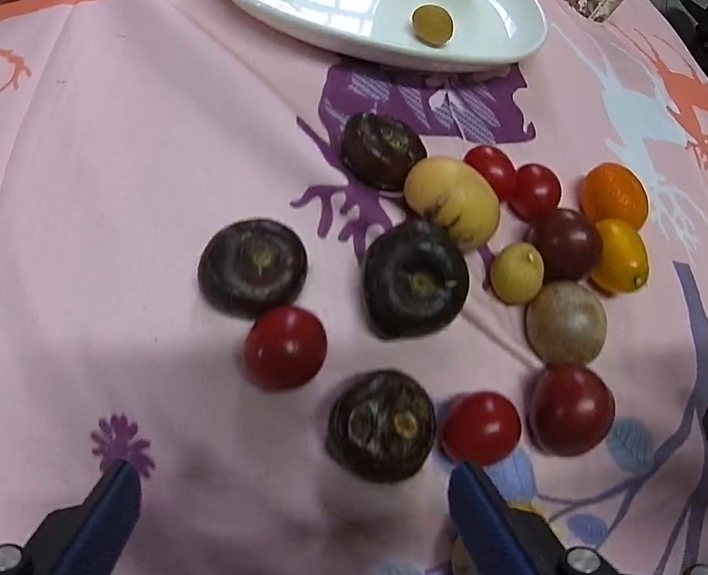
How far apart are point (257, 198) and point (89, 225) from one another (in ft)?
0.257

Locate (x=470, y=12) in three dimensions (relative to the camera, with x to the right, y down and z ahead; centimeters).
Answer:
(9.9, -22.1, 32.1)

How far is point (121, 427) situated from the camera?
155 mm

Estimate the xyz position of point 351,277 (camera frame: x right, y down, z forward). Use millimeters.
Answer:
(-1, -5, 206)

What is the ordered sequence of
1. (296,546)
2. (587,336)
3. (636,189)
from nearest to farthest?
(296,546) < (587,336) < (636,189)

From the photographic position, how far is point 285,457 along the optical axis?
16.7 centimetres

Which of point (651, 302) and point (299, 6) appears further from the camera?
point (299, 6)

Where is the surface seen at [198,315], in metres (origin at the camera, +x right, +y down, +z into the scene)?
(-0.063, 0.011, 0.181)

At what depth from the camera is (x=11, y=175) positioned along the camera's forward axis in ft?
0.601

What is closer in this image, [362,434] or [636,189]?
[362,434]

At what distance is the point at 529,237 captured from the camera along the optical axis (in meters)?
0.222

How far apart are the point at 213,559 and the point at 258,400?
64 millimetres

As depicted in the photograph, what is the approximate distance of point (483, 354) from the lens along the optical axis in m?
0.205

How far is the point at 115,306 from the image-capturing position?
17.3cm

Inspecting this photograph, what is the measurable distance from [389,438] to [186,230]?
0.122 m

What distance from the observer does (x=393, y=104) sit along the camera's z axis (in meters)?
0.255

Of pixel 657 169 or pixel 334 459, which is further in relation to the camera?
pixel 657 169

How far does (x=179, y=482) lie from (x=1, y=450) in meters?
0.076

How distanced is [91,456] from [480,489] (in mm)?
138

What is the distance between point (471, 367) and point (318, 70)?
0.606 feet

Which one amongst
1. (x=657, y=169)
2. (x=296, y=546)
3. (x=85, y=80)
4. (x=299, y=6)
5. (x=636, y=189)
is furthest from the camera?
(x=657, y=169)

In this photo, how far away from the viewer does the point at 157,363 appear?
169mm

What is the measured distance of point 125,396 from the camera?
0.525 ft
